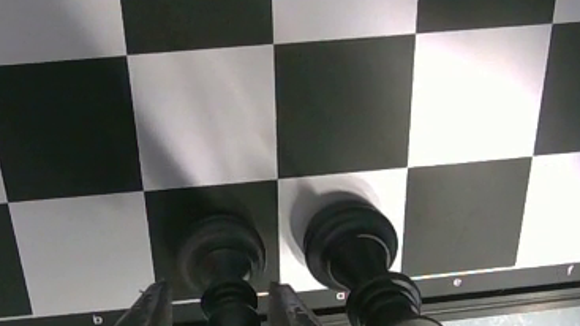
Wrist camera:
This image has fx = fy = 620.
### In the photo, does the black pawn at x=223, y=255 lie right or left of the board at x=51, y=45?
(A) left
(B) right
(B) right

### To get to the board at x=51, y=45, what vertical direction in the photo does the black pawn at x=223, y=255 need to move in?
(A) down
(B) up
(B) up

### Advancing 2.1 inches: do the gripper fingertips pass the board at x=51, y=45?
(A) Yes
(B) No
(A) Yes

